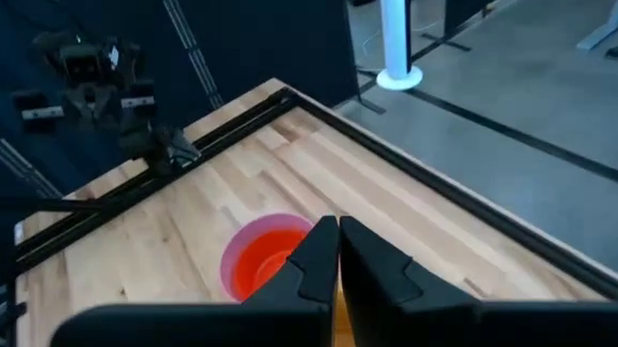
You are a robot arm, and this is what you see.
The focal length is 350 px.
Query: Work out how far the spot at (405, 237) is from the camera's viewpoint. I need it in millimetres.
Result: 574 millimetres
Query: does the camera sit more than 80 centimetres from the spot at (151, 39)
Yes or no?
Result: yes
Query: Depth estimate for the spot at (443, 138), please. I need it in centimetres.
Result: 185.3 centimetres
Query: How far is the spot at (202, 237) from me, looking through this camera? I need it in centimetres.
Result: 67.3 centimetres
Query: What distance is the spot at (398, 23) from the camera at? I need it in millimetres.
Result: 2081 millimetres
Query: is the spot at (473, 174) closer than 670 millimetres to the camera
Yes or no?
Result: no
